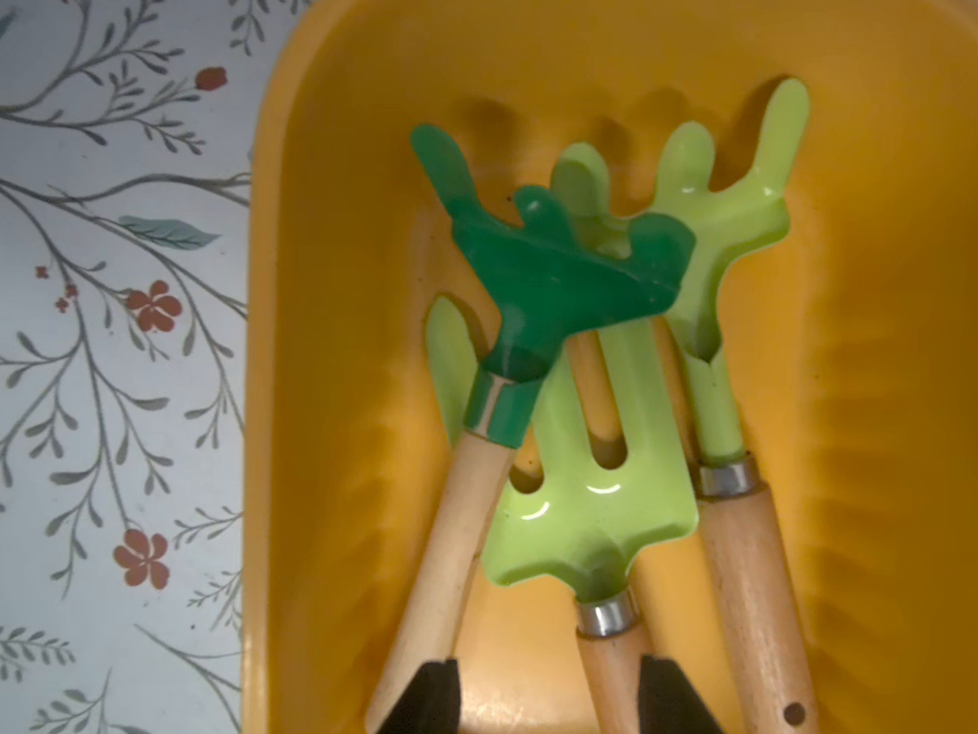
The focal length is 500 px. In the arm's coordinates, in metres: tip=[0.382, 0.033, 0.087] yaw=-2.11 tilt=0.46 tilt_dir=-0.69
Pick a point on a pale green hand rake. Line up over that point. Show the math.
Pale green hand rake: at (590, 498)
Spot straight below the gripper: (526, 572)
Error right in the picture ≈ 0.019 m
Error up in the picture ≈ 0.022 m
Picture right, in the arm's axes = (cos(yaw), sin(yaw)) = (cos(-2.11), sin(-2.11)) = (-0.513, -0.858)
Picture up, in the arm's axes = (-sin(yaw), cos(yaw)) = (0.858, -0.513)
Move = error right × picture right + error up × picture up = 0.019 × (-0.513, -0.858) + 0.022 × (0.858, -0.513) = (0.009, -0.028) m
Target = tip + move = (0.382, 0.033) + (0.009, -0.028) = (0.391, 0.005) m
Distance to move = √(0.009² + (-0.028)²) = 0.029 m
Already lined up (within 0.02 m)? 0.029 ≥ 0.02, so no
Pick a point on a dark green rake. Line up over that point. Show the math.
Dark green rake: at (546, 277)
Spot straight below the gripper: (526, 572)
Error right in the picture ≈ 0.005 m
Error up in the picture ≈ 0.081 m
Picture right, in the arm's axes = (cos(yaw), sin(yaw)) = (cos(-2.11), sin(-2.11)) = (-0.513, -0.858)
Picture up, in the arm's axes = (-sin(yaw), cos(yaw)) = (0.858, -0.513)
Move = error right × picture right + error up × picture up = 0.005 × (-0.513, -0.858) + 0.081 × (0.858, -0.513) = (0.067, -0.046) m
Target = tip + move = (0.382, 0.033) + (0.067, -0.046) = (0.449, -0.013) m
Distance to move = √(0.067² + (-0.046)²) = 0.081 m
Already lined up (within 0.02 m)? 0.081 ≥ 0.02, so no
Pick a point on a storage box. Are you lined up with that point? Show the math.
Storage box: at (271, 498)
Spot straight below the gripper: (526, 572)
Error right in the picture ≈ -0.053 m
Error up in the picture ≈ 0.034 m
Picture right, in the arm's axes = (cos(yaw), sin(yaw)) = (cos(-2.11), sin(-2.11)) = (-0.513, -0.858)
Picture up, in the arm's axes = (-sin(yaw), cos(yaw)) = (0.858, -0.513)
Move = error right × picture right + error up × picture up = -0.053 × (-0.513, -0.858) + 0.034 × (0.858, -0.513) = (0.056, 0.028) m
Target = tip + move = (0.382, 0.033) + (0.056, 0.028) = (0.438, 0.061) m
Distance to move = √(0.056² + 0.028²) = 0.063 m
Lined up (within 0.02 m)? 0.063 ≥ 0.02, so no
